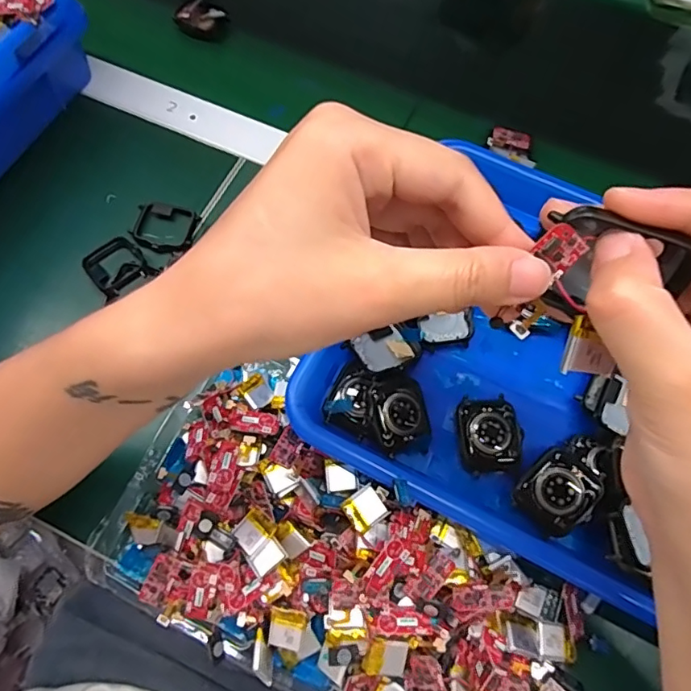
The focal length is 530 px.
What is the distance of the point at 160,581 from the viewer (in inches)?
11.31

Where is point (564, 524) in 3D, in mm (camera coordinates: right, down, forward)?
(118, 97, 298)

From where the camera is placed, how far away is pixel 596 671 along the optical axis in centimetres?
30.4

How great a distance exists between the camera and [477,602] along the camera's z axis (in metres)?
0.274

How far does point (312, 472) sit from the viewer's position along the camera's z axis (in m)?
0.320

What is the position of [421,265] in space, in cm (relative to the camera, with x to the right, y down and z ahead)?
(2.2, -2.3, 15.2)

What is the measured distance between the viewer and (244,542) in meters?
0.284

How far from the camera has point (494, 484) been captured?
0.320 meters

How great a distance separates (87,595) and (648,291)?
50.5 cm

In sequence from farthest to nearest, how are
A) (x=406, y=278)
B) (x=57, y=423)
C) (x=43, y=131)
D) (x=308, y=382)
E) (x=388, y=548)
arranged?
(x=43, y=131) > (x=308, y=382) > (x=388, y=548) > (x=57, y=423) > (x=406, y=278)

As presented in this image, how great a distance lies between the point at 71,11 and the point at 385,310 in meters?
0.387

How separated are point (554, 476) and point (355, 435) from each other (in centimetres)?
11.2

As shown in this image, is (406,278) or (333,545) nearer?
(406,278)

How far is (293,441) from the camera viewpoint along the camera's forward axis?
0.313 meters

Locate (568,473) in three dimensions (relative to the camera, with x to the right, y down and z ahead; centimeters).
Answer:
(12.2, 7.0, 30.0)

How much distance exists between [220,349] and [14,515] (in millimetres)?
178

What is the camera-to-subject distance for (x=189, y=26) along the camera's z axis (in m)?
0.477

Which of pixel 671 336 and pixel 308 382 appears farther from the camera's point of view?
pixel 308 382

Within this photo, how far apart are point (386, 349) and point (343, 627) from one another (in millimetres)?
158

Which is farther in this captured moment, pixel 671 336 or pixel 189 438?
pixel 189 438

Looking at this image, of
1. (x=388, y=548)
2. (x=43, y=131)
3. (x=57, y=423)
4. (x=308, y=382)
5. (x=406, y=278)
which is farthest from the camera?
(x=43, y=131)

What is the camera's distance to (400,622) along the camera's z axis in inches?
10.70

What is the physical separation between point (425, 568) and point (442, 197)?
20.8 centimetres
